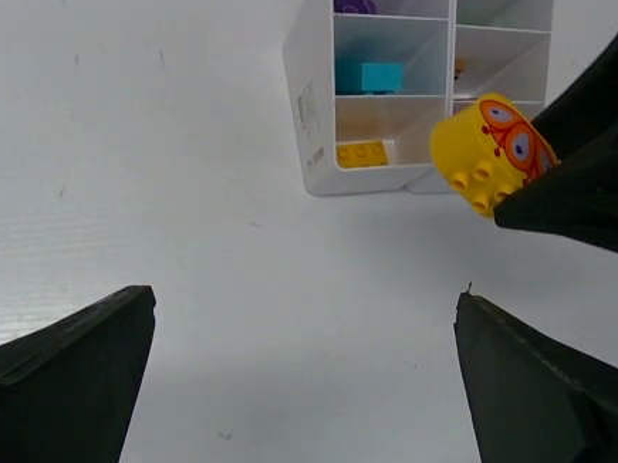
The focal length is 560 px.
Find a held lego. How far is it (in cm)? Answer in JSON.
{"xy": [492, 151], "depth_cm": 25.7}
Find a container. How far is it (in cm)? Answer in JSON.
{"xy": [310, 108], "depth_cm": 43.2}
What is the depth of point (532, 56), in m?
0.463
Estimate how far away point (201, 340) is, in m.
0.413
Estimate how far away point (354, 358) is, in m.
0.451
